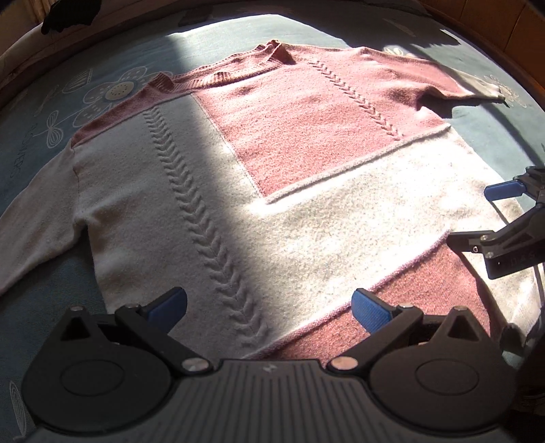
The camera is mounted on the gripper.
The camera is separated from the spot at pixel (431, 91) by 30 cm.
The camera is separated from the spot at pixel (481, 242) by 15 cm.
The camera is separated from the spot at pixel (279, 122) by 25 cm.
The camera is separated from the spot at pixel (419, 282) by 18 cm.
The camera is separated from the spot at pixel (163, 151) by 24 cm.
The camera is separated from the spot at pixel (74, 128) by 28 cm.
